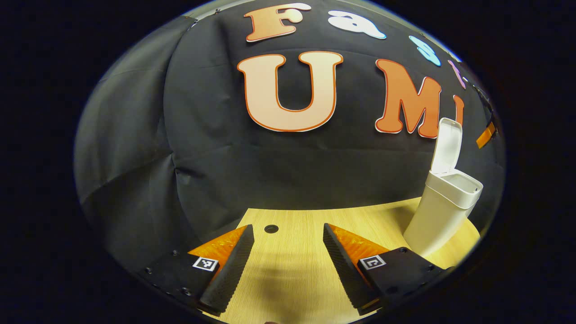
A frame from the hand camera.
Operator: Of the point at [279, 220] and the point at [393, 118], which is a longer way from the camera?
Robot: Probably the point at [279, 220].
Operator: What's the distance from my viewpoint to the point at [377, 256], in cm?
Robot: Approximately 6.4 cm.
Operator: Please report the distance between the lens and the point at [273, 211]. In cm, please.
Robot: Maybe 66.6 cm.
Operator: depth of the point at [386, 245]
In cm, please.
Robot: That's 36.2 cm.
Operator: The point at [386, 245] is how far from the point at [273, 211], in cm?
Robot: Just about 53.9 cm.
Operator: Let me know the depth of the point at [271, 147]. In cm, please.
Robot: The camera is 50.8 cm from the point at [271, 147].
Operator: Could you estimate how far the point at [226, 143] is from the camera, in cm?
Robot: Roughly 50.3 cm.
